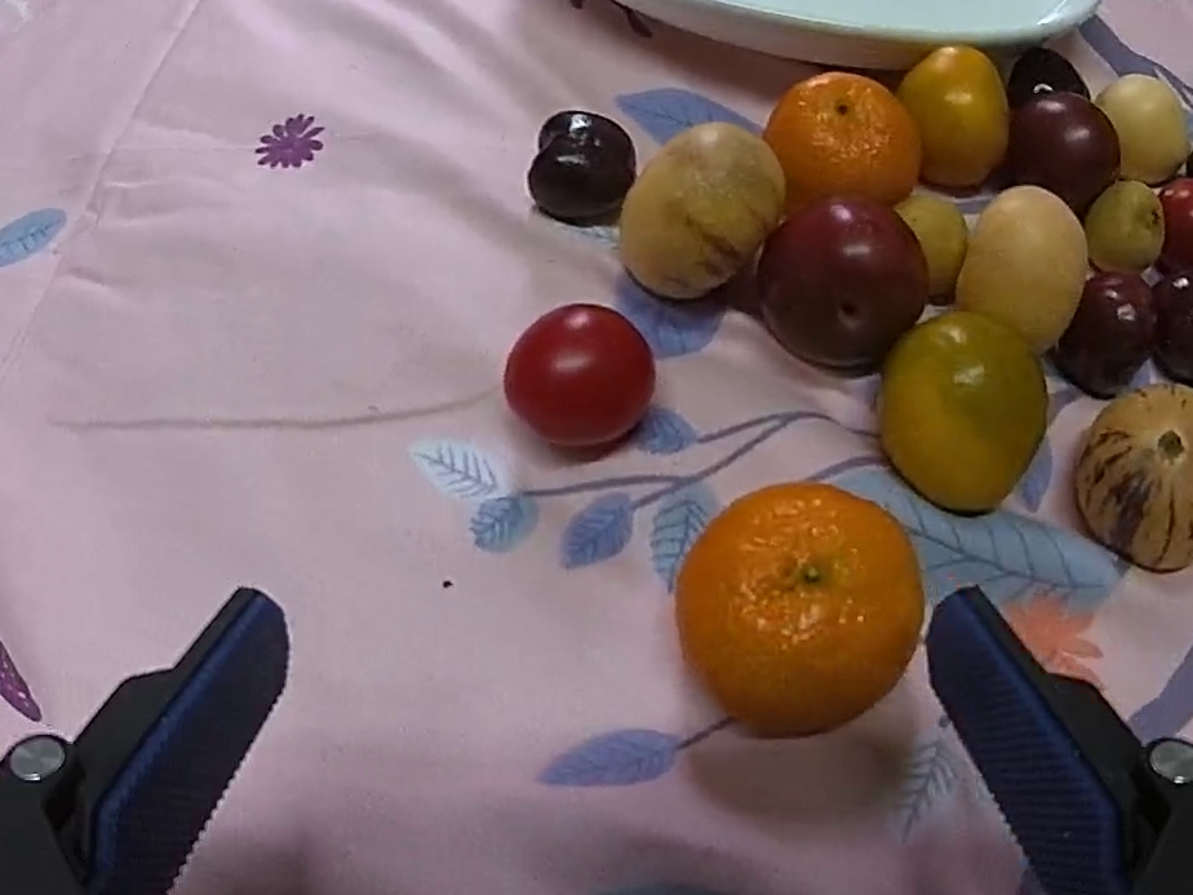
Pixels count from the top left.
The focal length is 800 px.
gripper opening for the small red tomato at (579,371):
0.031 metres
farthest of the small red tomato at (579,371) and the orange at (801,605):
the small red tomato
